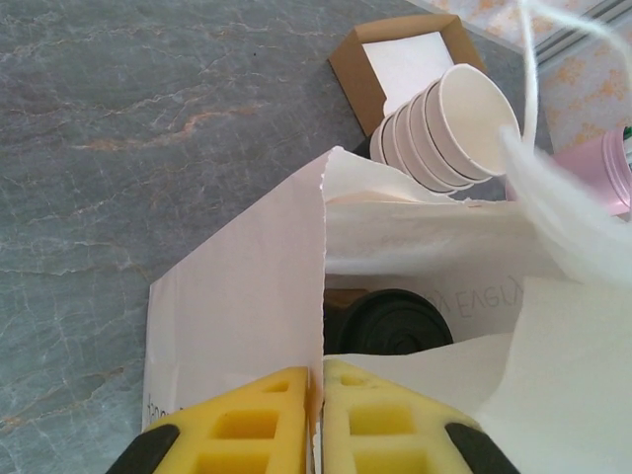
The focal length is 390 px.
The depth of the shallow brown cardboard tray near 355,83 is 44.9 cm.
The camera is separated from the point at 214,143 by 37.0 cm.
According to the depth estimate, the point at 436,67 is 53.5 cm from the camera.
